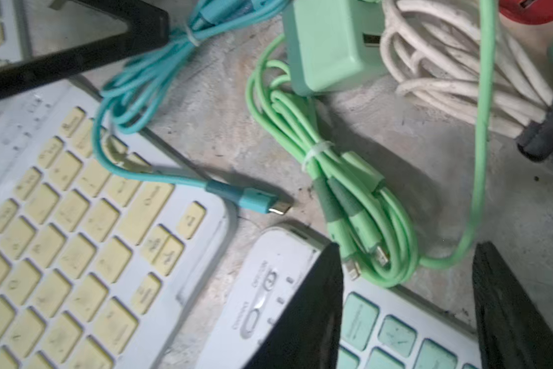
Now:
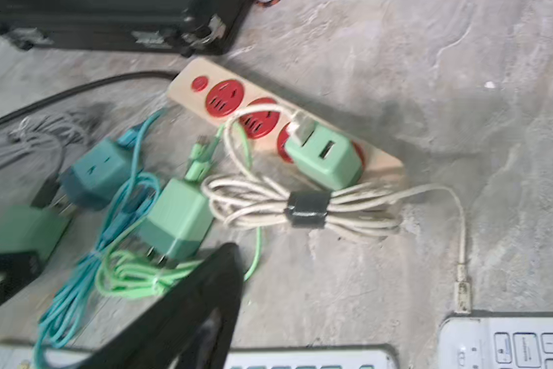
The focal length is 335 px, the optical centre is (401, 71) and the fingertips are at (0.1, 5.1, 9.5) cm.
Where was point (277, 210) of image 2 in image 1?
[515, 115]
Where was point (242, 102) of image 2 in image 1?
out of view
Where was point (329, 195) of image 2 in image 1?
out of view
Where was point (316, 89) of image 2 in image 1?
out of view
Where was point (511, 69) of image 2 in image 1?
out of view
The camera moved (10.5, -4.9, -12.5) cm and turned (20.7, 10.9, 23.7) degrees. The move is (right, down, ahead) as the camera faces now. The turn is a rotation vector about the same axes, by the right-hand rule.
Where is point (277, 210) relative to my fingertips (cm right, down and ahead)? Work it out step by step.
Same point in image 1: (515, 115)
Lens distortion: small
Corrected for the turn = (515, 115) rotated by (-20.7, -10.9, -23.7) degrees = (489, 199)
Parallax in x = 489 − 277 = 212 px
Pixels from centre = 489 − 401 = 88 px
Depth = (focal length × move right − pixels from centre × move ahead) ÷ parallax = (335 × 10.5 − 88 × (-12.5)) ÷ 212 = (3517.5 − (-1100)) ÷ 212 = 4617.5 ÷ 212 = 21.8 cm
Right of the camera ≈ -8.1 cm
Down from the camera ≈ 8.5 cm
From the fingertips = (right, down, depth) − fingertips = (-8.1, 8.5, 21.8) − (0.1, 5.1, 9.5) = (-8.2, 3.4, 12.3) cm
Between the fingers? no
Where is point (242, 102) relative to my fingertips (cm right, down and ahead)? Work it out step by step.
Same point in image 1: out of view, so can't triangulate
Estimated depth ≈ 30.6 cm
Right of the camera ≈ -14.6 cm
Down from the camera ≈ 2.7 cm
From the fingertips = (right, down, depth) − fingertips = (-14.6, 2.7, 30.6) − (0.1, 5.1, 9.5) = (-14.7, -2.4, 21.1) cm
Between the fingers? no
